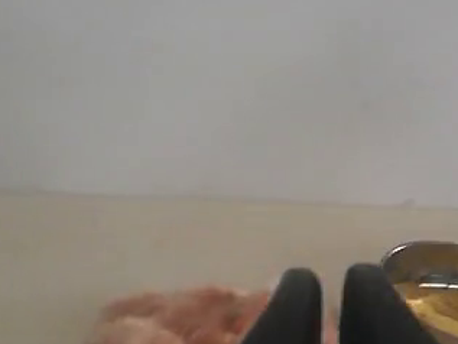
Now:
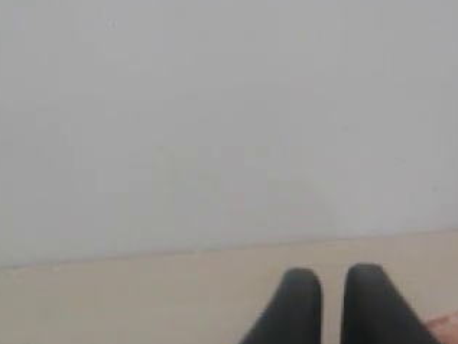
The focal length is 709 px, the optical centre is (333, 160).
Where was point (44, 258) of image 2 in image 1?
out of view
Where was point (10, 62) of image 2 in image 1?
out of view
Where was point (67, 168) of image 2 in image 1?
out of view
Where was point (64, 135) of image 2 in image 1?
out of view
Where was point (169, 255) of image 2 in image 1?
out of view
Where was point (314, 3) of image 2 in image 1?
out of view
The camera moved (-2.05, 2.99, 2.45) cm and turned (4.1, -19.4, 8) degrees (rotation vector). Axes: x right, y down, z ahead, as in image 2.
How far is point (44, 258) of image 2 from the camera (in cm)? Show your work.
Match in image 1: out of view, so can't triangulate
Estimated depth ≈ 68.8 cm
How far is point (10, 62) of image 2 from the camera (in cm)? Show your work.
Match in image 1: out of view, so can't triangulate
Estimated depth ≈ 62.3 cm
